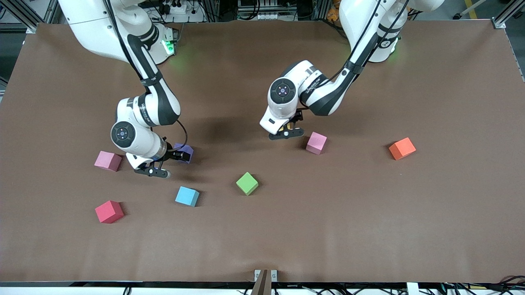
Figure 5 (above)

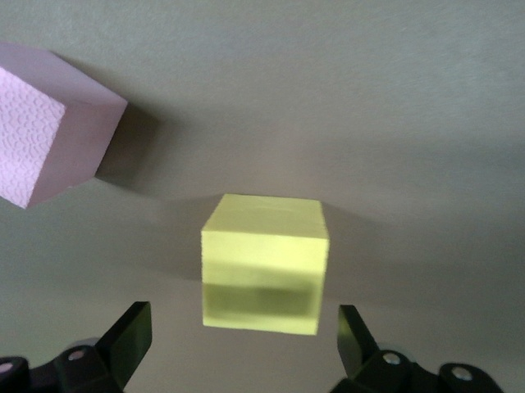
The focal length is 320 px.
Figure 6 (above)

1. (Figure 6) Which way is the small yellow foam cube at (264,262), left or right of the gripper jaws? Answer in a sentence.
To line up with the small yellow foam cube at (264,262), the gripper must shift right.
